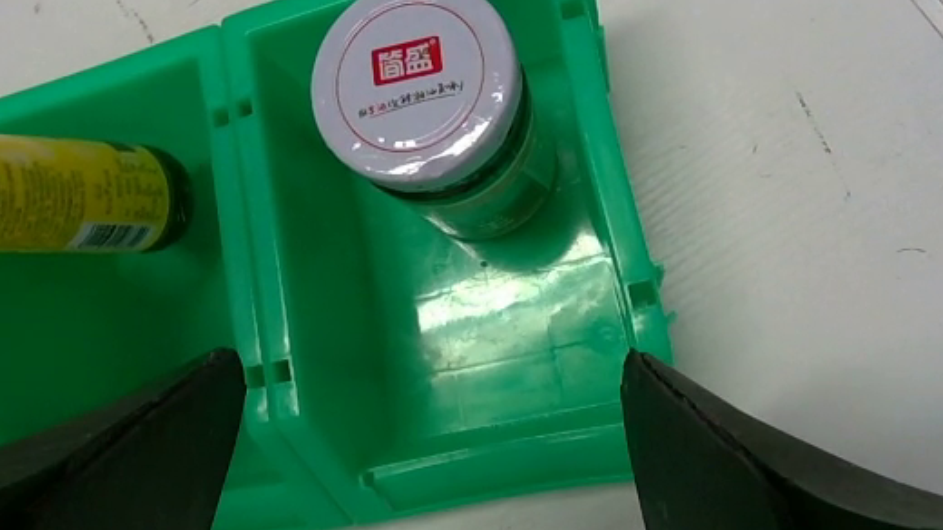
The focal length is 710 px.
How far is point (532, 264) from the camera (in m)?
0.28
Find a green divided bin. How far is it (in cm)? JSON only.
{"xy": [430, 371], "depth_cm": 28.8}
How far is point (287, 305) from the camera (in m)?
0.22
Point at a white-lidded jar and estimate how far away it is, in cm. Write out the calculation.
Position in the image: (421, 106)
Endpoints: (334, 153), (523, 77)
Span in the image = sqrt((523 - 334)**2 + (153 - 77)**2) = 204 px
Actual span ~ 5.7 cm
Distance from the camera = focal length * actual span / span in the image = 710 * 5.7 / 204 = 19.8 cm
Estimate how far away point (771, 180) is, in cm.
26.6
